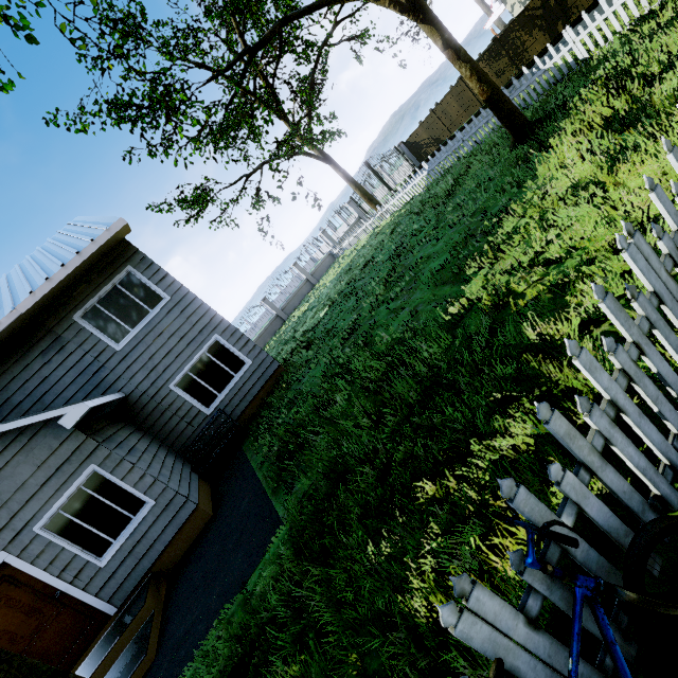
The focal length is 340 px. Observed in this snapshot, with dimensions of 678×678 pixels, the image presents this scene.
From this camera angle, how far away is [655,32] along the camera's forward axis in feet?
20.3

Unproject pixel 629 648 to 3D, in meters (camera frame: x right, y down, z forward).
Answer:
(1.34, 1.43, 1.56)

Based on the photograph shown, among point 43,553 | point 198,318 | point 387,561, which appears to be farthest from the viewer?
point 198,318

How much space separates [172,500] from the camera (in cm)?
687

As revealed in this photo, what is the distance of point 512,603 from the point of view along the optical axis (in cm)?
187

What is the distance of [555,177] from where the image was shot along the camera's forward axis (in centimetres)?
552

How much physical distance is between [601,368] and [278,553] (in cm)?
407

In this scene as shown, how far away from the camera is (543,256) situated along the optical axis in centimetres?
424

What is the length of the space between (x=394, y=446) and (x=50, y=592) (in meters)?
7.10

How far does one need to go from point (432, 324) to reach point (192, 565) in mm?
6112

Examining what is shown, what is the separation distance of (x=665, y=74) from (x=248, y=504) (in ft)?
29.6

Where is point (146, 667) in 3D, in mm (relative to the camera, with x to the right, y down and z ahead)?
(-2752, 4708, 4852)

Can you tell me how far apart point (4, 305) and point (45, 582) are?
268 inches

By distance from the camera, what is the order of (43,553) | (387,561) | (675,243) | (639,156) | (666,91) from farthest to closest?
(43,553) > (666,91) > (639,156) > (387,561) > (675,243)

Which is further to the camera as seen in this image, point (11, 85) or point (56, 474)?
point (56, 474)

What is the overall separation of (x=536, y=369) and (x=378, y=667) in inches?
99.6

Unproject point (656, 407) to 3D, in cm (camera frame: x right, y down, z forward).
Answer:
(170, 37, 181)

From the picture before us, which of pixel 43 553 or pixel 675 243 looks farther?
pixel 43 553

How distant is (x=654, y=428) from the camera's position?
5.85 ft

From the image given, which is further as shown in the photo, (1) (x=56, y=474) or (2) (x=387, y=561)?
(1) (x=56, y=474)

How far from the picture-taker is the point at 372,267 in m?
12.3

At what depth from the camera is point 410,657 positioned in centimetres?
228

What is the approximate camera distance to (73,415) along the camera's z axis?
6.14m
